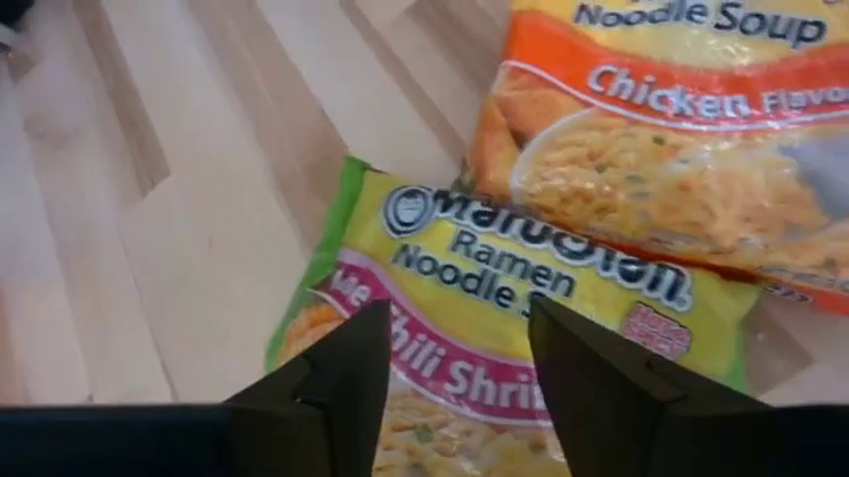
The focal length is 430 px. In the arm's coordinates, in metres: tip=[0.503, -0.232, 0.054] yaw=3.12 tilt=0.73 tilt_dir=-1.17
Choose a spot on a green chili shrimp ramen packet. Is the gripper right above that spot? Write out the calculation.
Green chili shrimp ramen packet: pixel (494, 322)
Where the gripper would land: (479, 323)
Offset right in the picture ~ 0.004 m
Offset up in the picture ~ 0.000 m
Picture right, in the arm's axes = (cos(yaw), sin(yaw)) = (cos(3.12), sin(3.12)) = (-1.000, 0.022)
Picture up, in the arm's axes = (-sin(yaw), cos(yaw)) = (-0.022, -1.000)
Move = offset right * picture right + offset up * picture up = 0.004 * (-1.000, 0.022) + 0.000 * (-0.022, -1.000) = (-0.004, 0.000) m
Goal = tip + move = (0.503, -0.232) + (-0.004, 0.000) = (0.499, -0.232) m
Length of the move = sqrt((-0.004)**2 + 0.000**2) = 0.004 m
Lined up (within 0.02 m)? 0.004 < 0.02, so yes
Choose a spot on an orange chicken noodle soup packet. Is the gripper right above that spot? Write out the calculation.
Orange chicken noodle soup packet: pixel (677, 146)
Where the gripper would land: (479, 323)
Offset right in the picture ~ 0.059 m
Offset up in the picture ~ 0.048 m
Picture right, in the arm's axes = (cos(yaw), sin(yaw)) = (cos(3.12), sin(3.12)) = (-1.000, 0.022)
Picture up, in the arm's axes = (-sin(yaw), cos(yaw)) = (-0.022, -1.000)
Move = offset right * picture right + offset up * picture up = 0.059 * (-1.000, 0.022) + 0.048 * (-0.022, -1.000) = (-0.060, -0.047) m
Goal = tip + move = (0.503, -0.232) + (-0.060, -0.047) = (0.443, -0.279) m
Length of the move = sqrt((-0.060)**2 + (-0.047)**2) = 0.076 m
Lined up (within 0.02 m)? 0.076 >= 0.02, so no
